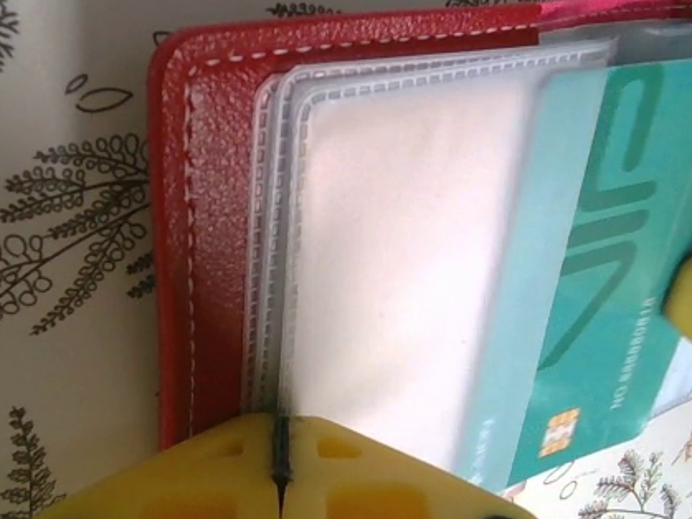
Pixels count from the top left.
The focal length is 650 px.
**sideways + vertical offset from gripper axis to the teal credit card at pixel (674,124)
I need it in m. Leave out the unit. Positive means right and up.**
(0.066, 0.039)

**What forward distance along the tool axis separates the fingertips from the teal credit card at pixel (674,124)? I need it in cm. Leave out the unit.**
3.3

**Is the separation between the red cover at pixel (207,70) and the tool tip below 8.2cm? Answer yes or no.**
yes

